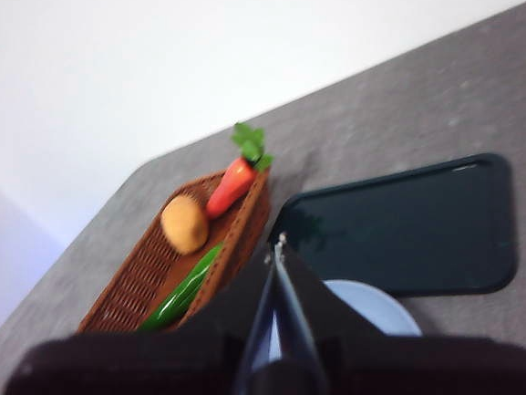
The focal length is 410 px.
Find the depth of the pepper located at (178,301). Give it in centimeters. Answer: 45.9
State the lateral offset of the pepper located at (178,301) with respect to the gripper tips. Give it in centimeters. Positive means right. Answer: -10.8
Based on the hand-eye camera, up or down to aim at the pepper located at (178,301)? Answer: down
